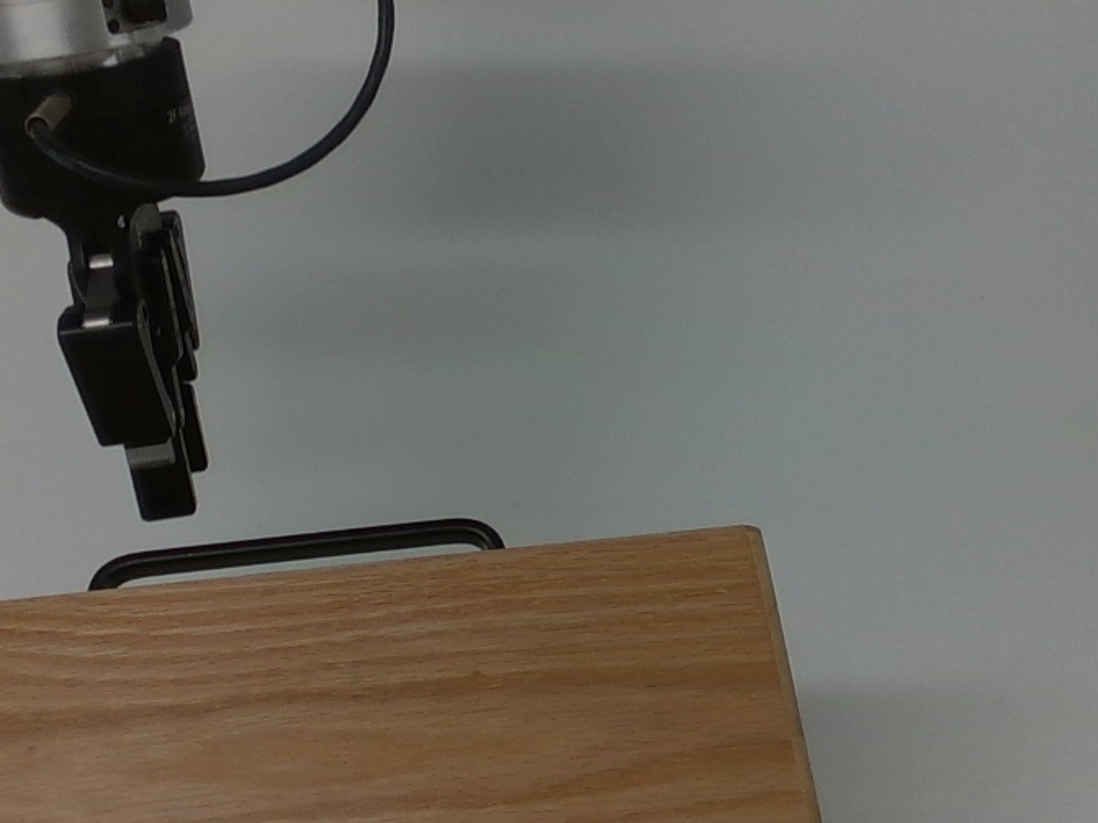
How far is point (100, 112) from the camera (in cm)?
49.9
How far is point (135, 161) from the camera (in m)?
0.510
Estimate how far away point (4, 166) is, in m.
0.516
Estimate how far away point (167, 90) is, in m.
0.517
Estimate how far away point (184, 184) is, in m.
0.527
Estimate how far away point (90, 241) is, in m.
0.514
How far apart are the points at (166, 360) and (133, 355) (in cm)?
3.9
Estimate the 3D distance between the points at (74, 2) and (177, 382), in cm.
17.2
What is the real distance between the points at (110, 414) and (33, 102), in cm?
11.4
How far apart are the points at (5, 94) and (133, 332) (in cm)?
9.3
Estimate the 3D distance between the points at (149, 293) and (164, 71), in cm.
8.2
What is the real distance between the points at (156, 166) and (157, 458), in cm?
11.3
